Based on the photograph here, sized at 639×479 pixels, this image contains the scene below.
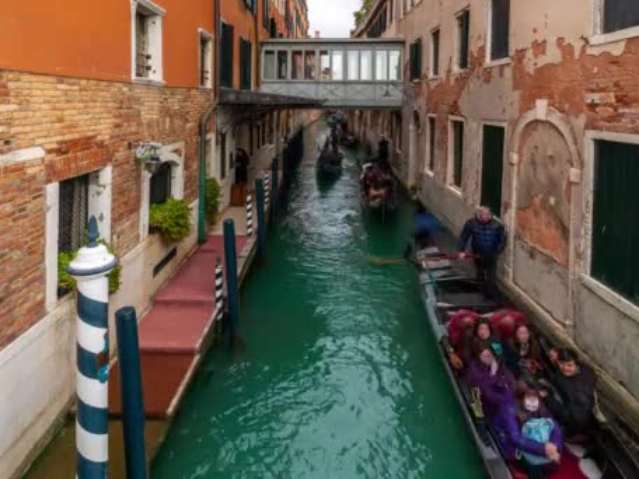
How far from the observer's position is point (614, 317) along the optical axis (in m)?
5.77

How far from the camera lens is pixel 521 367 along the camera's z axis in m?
5.75

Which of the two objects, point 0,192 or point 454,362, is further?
point 454,362

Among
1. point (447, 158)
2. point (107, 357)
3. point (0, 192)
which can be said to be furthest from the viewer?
point (447, 158)

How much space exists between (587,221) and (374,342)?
3.19 m

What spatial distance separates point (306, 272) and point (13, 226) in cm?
730

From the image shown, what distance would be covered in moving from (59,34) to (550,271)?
587cm

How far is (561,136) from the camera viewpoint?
7138mm

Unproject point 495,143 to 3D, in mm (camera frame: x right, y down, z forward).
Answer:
(2829, -1544, 9795)

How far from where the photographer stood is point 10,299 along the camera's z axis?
15.0 ft

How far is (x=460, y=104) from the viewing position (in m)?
12.1

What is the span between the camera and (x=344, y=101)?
20.6m

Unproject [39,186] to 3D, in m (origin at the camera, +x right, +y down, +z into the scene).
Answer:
(-2.27, -0.43, 4.97)

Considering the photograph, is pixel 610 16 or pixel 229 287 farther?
pixel 229 287

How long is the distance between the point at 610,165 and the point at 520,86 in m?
2.86

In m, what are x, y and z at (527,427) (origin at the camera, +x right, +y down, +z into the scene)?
(1.66, 1.50, 4.86)

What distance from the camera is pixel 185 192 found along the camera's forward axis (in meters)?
10.0

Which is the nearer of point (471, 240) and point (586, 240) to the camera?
point (586, 240)

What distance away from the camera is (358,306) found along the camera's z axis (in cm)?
971

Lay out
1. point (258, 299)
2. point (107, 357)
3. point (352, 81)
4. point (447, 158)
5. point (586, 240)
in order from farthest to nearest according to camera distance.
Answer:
point (352, 81) > point (447, 158) > point (258, 299) > point (586, 240) > point (107, 357)

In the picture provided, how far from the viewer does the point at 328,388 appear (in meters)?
6.91

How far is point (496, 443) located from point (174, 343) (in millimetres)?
3666

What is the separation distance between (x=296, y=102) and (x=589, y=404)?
10475 mm
